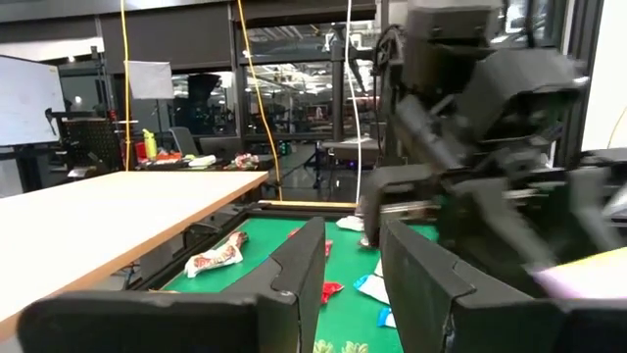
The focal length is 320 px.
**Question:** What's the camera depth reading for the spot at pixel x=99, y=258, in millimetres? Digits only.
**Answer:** 559

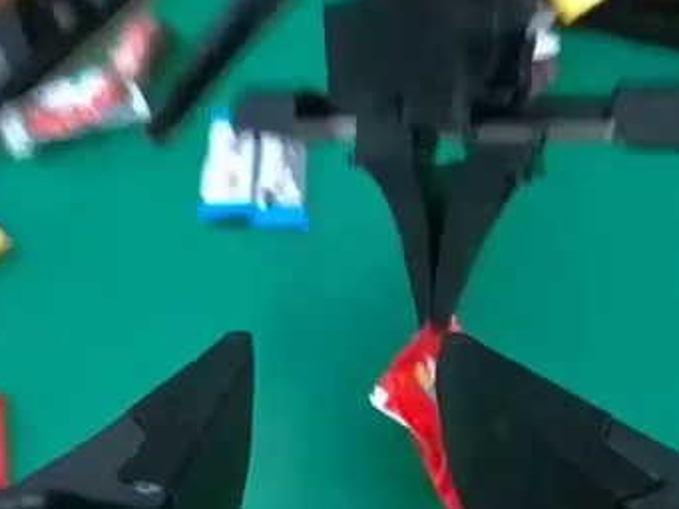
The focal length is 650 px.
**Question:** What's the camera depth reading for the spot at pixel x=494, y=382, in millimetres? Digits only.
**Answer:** 83

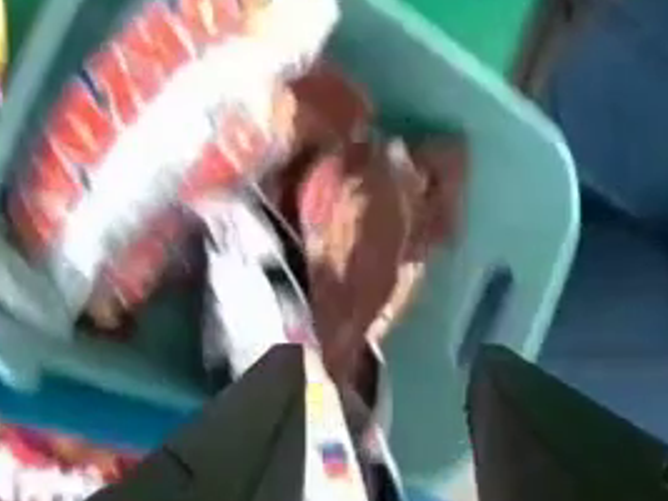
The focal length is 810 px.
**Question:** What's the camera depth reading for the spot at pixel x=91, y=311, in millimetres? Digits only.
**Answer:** 193

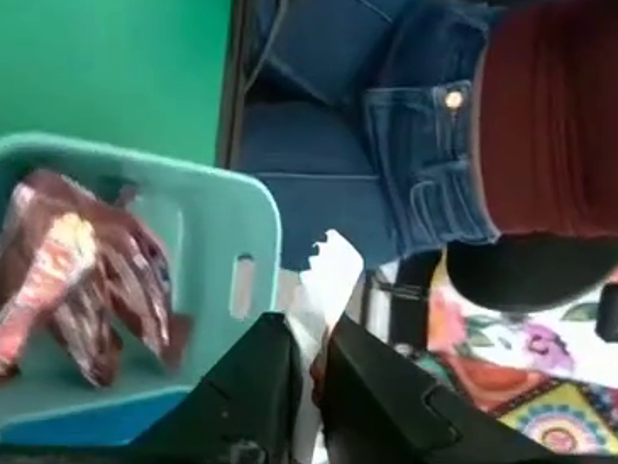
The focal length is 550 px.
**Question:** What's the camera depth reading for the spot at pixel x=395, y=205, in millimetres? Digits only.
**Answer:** 577

